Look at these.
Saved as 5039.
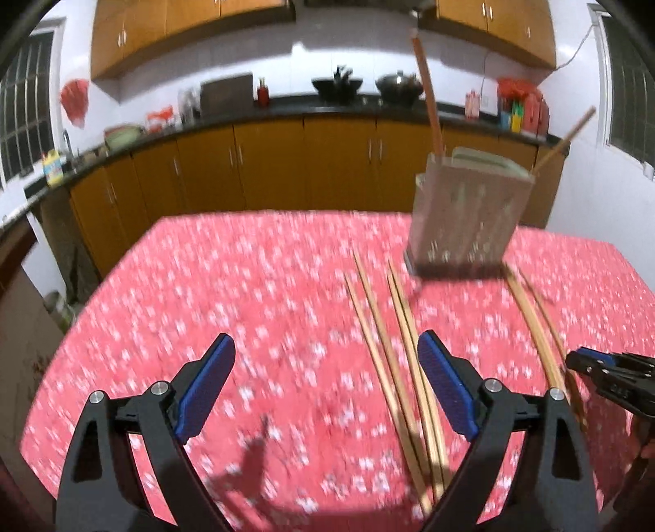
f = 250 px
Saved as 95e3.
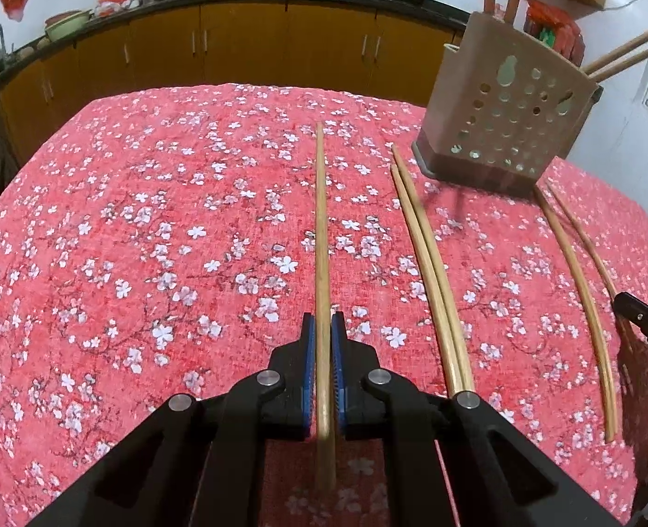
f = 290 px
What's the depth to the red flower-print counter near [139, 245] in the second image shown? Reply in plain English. The camera is 14 centimetres from the red flower-print counter near [139, 245] in the second image shown.
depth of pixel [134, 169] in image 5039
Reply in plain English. It's roughly 120 centimetres from the lens.
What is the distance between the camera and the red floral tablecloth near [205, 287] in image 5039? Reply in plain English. Its depth is about 27 centimetres.
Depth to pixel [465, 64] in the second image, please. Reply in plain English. Roughly 14 centimetres.
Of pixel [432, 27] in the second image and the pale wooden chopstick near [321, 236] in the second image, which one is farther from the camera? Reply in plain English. Pixel [432, 27] in the second image is deeper.
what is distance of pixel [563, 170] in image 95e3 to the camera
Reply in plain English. Looks like 31 centimetres.
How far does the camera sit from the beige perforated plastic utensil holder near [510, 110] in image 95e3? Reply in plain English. It's roughly 16 centimetres from the lens.
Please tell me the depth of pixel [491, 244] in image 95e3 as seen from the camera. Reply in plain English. About 18 centimetres.
